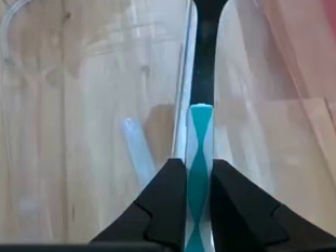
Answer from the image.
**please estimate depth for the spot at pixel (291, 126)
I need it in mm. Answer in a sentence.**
The z-distance from the camera to the spot at pixel (291, 126) is 182 millimeters.

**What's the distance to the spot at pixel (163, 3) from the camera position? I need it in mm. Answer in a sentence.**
From where the picture was taken, the spot at pixel (163, 3) is about 201 millimeters away.

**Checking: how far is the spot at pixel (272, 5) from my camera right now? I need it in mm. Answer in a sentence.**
In camera coordinates, the spot at pixel (272, 5) has a depth of 204 millimeters.

